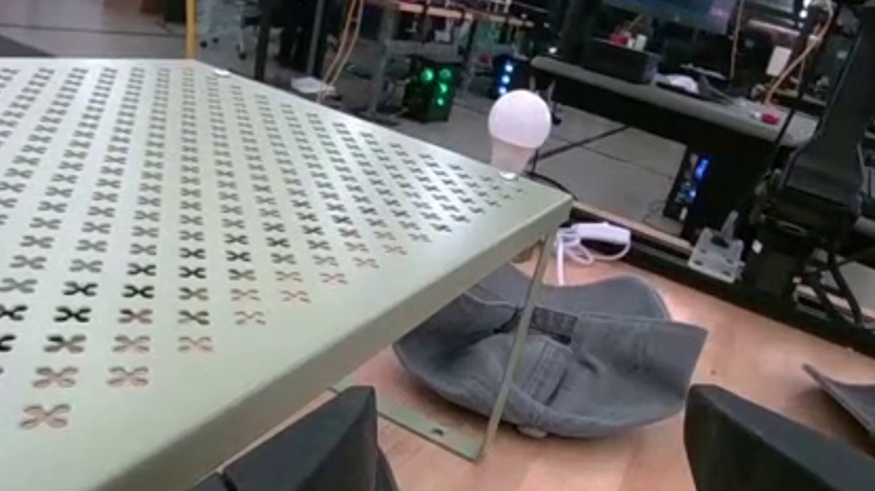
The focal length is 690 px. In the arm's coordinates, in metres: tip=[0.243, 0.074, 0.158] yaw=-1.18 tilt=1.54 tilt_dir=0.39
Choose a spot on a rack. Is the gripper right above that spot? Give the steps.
Rack: pixel (270, 220)
Going straight down, the gripper lands at: (501, 488)
Error right in the image: about -0.066 m
Error up in the image: about 0.097 m
Image right, in the arm's axes = (cos(yaw), sin(yaw)) = (cos(-1.18), sin(-1.18)) = (0.381, -0.925)
Image up, in the arm's axes = (-sin(yaw), cos(yaw)) = (0.925, 0.381)
Move = error right * image right + error up * image up = -0.066 * (0.381, -0.925) + 0.097 * (0.925, 0.381) = (0.065, 0.098) m
New position = tip + move = (0.243, 0.074) + (0.065, 0.098) = (0.308, 0.172) m
Length of the move = sqrt(0.065^2 + 0.098^2) = 0.118 m
Lined up (within 0.02 m)? 0.118 >= 0.02, so no
